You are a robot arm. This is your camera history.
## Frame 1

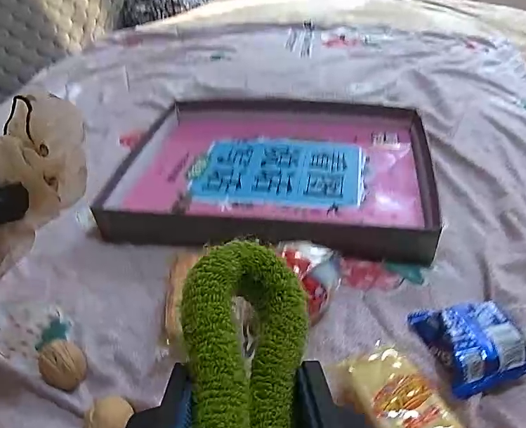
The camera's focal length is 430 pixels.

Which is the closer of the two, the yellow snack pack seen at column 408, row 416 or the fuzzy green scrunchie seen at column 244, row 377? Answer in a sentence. Looking at the yellow snack pack seen at column 408, row 416 and the fuzzy green scrunchie seen at column 244, row 377, the camera sits closer to the fuzzy green scrunchie.
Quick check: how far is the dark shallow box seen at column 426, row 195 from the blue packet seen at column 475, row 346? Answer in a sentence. The dark shallow box seen at column 426, row 195 and the blue packet seen at column 475, row 346 sit about 7.2 inches from each other.
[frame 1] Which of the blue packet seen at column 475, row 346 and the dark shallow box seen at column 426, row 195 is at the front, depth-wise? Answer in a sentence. The blue packet seen at column 475, row 346 and the dark shallow box seen at column 426, row 195 differ in depth, and the closer of them is the blue packet.
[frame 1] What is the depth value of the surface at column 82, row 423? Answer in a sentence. The surface at column 82, row 423 has a depth from the camera of 8.9 inches.
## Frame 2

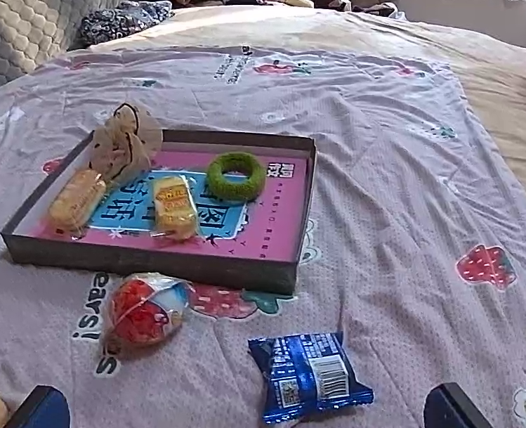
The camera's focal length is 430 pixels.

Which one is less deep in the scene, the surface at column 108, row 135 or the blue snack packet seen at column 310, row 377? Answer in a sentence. Looking at the surface at column 108, row 135 and the blue snack packet seen at column 310, row 377, the camera sits closer to the blue snack packet seen at column 310, row 377.
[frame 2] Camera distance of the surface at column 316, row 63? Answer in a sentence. The estimated depth of the surface at column 316, row 63 from the camera is 34.4 inches.
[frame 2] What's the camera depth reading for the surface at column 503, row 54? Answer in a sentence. Seen from the camera, the surface at column 503, row 54 lies at a depth of 46.6 inches.
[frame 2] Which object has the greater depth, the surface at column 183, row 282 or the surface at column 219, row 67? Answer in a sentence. Between the surface at column 183, row 282 and the surface at column 219, row 67, the one lying at greater depth is the surface at column 219, row 67.
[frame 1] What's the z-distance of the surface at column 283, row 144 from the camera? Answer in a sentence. From the look of it, the surface at column 283, row 144 is 18.9 inches from the camera.
